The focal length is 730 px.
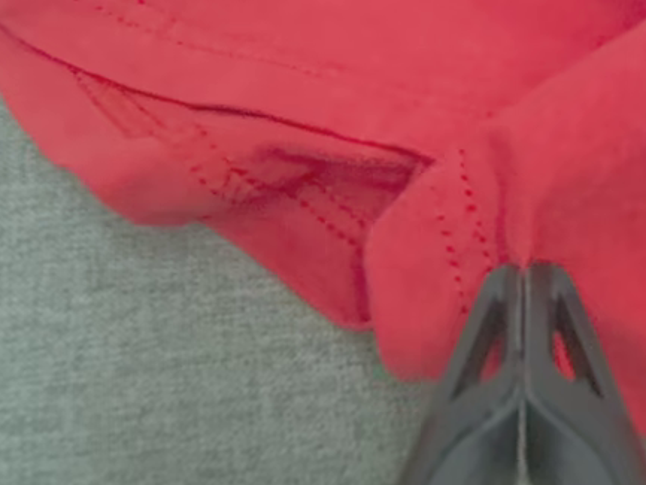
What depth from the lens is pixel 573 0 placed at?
132 millimetres

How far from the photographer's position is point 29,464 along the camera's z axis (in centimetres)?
12.0

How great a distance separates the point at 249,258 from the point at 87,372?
29mm

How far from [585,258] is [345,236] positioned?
1.63 inches

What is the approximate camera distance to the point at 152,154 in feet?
0.426

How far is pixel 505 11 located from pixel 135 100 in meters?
0.069

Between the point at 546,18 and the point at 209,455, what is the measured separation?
96 millimetres

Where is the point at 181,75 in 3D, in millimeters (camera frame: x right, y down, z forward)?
(-24, -30, 138)

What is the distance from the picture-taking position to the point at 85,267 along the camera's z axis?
0.431ft

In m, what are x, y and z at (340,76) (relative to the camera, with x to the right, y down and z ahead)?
(0.003, -0.030, 0.134)

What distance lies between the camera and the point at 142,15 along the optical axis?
14.5cm

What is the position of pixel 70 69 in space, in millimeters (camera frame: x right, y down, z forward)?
(-44, -31, 144)

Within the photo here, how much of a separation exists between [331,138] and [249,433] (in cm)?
4.9

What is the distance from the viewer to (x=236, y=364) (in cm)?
12.3

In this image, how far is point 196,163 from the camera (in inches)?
5.14

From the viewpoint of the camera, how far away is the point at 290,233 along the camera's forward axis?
13.1 cm

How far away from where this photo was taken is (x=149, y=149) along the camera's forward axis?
0.130 m
